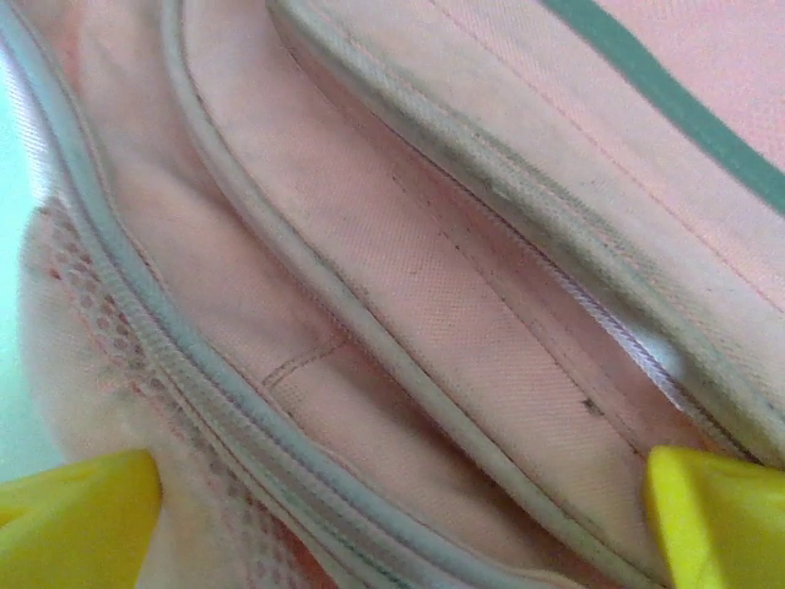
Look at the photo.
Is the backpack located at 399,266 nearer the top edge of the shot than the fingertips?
Yes.

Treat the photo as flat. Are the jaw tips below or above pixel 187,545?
Above.

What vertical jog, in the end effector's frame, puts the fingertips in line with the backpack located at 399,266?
1.4 inches up.

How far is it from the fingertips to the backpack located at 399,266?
1.6 inches.

